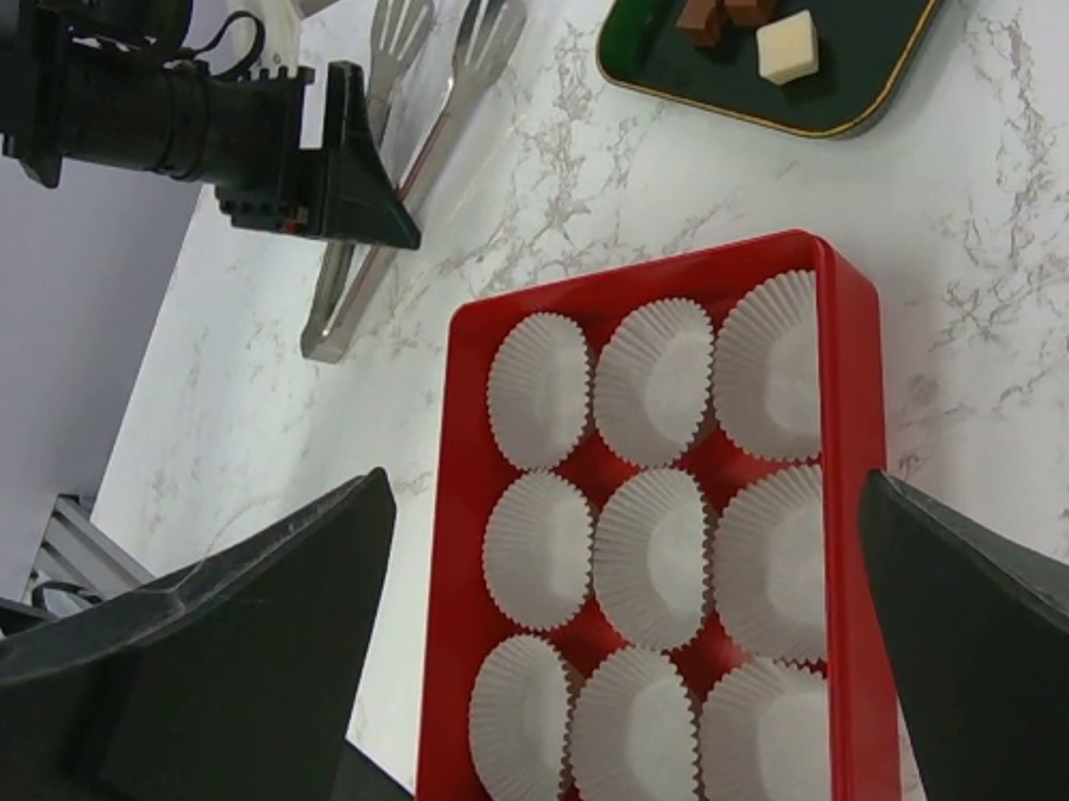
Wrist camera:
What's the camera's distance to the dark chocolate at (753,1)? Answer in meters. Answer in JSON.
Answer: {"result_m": 0.414}
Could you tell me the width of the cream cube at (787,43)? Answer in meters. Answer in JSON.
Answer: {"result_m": 0.028}
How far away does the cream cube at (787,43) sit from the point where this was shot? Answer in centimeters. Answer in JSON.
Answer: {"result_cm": 39.5}
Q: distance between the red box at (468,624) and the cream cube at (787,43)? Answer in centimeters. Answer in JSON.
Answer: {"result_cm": 31.7}
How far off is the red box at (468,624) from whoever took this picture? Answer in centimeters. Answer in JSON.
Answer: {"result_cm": 40.7}
